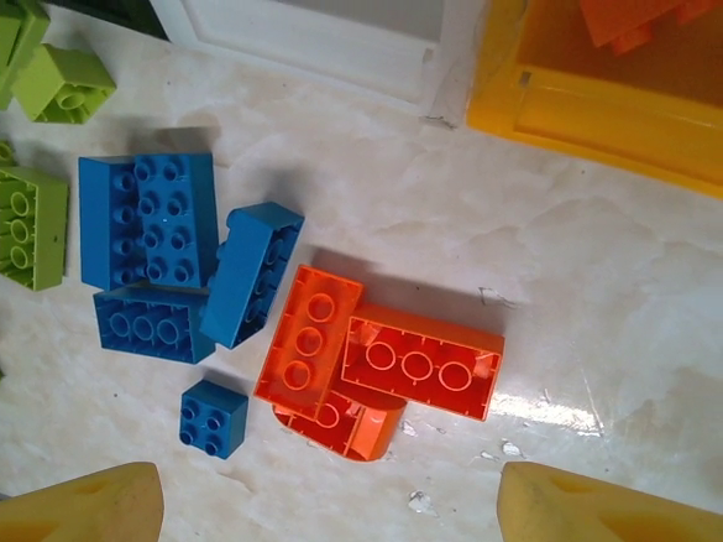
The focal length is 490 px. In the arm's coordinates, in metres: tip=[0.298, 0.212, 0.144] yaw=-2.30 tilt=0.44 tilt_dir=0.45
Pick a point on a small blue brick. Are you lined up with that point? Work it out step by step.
Small blue brick: at (213, 417)
Going straight down, the gripper lands at: (451, 301)
Offset right in the image ~ -0.115 m
Offset up in the image ~ -0.069 m
Image right, in the arm's axes = (cos(yaw), sin(yaw)) = (cos(-2.30), sin(-2.30)) = (-0.666, -0.746)
Image up, in the arm's axes = (-sin(yaw), cos(yaw)) = (0.746, -0.666)
Move = offset right * image right + offset up * image up = -0.115 * (-0.666, -0.746) + (-0.069) * (0.746, -0.666) = (0.025, 0.132) m
New position = tip + move = (0.298, 0.212) + (0.025, 0.132) = (0.323, 0.344) m
Distance to move = sqrt(0.025**2 + 0.132**2) = 0.134 m
Lined up (within 0.02 m)? 0.134 >= 0.02, so no
